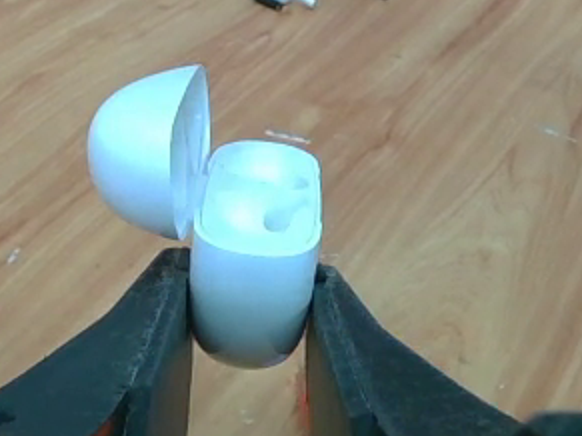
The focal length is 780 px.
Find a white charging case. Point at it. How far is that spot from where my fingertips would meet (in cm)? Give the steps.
Where the fingertips would meet: pixel (250, 274), depth ~ 14.9 cm
White charging case: pixel (249, 199), depth ~ 12.4 cm
Ahead = object depth - fingertip depth = 12.4 - 14.9 = -2.5 cm
Right of the fingertips ~ 0.0 cm
Down from the fingertips ~ -1.5 cm
Distance = sqrt(ahead**2 + right**2 + down**2) = sqrt((-2.5)**2 + 0.0**2 + (-1.5)**2) = 2.9 cm
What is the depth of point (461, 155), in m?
0.41
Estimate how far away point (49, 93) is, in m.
0.46
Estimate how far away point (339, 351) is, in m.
0.10
